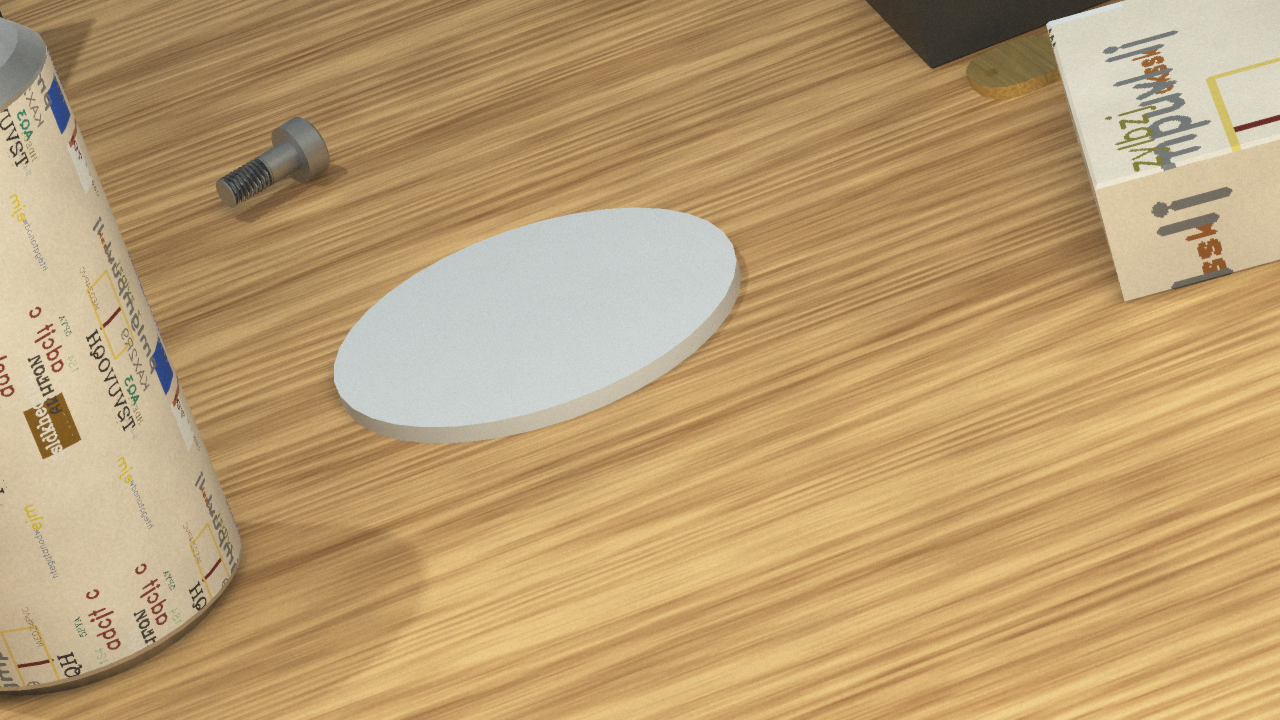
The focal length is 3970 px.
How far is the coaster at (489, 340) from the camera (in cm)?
85.3
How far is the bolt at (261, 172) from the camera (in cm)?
98.4
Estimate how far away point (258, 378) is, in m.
0.882
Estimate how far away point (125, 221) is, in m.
0.982
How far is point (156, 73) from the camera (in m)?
1.064
